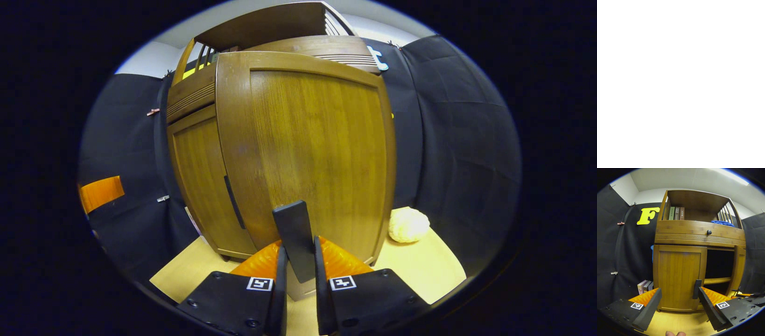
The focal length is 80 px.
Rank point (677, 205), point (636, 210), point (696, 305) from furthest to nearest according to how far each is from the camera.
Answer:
point (636, 210)
point (677, 205)
point (696, 305)

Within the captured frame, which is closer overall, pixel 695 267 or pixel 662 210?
pixel 695 267

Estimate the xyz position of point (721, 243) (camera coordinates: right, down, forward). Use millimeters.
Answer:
(215, -54, 356)

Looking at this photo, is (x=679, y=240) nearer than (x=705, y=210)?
Yes

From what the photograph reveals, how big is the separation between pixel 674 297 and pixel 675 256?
28.8 centimetres

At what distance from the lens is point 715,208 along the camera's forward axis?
25.37 inches

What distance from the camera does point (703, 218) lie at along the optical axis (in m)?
0.736

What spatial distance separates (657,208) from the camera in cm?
80.3

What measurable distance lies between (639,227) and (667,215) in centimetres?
44.7

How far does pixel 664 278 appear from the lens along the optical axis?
14.54 inches

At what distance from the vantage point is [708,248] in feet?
1.212

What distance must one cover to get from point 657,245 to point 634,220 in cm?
75.4

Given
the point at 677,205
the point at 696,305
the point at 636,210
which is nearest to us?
the point at 696,305

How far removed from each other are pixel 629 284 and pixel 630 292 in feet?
0.507

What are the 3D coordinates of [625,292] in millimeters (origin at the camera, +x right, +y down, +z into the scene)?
(-803, 671, 700)

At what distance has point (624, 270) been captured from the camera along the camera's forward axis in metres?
0.730

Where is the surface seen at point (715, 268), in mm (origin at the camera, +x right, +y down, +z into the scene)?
(309, 164, 609)

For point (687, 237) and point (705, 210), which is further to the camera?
point (705, 210)

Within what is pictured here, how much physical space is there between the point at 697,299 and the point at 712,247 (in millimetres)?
364

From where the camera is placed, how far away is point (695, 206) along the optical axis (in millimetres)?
670

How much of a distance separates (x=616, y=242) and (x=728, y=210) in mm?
1323

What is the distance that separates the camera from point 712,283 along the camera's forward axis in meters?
0.374

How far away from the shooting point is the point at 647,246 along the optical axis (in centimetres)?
79.2
